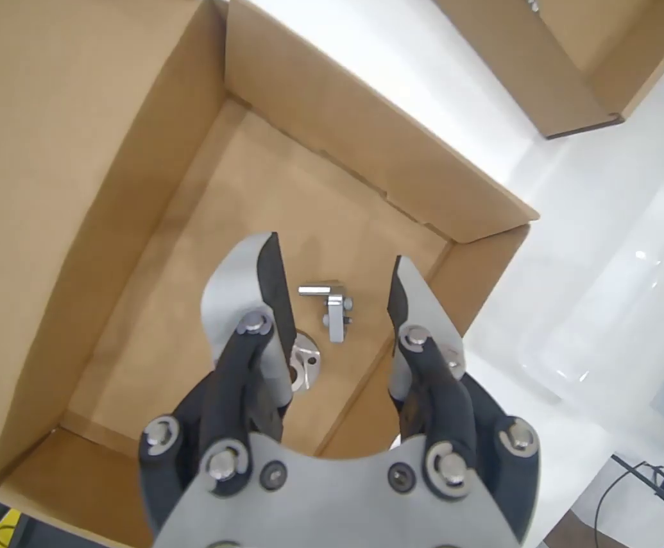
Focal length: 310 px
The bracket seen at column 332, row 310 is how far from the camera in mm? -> 229
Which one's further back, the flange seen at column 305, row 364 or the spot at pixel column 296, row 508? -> flange seen at column 305, row 364
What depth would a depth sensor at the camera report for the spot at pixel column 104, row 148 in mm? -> 139
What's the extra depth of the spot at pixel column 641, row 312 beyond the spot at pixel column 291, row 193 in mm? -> 89
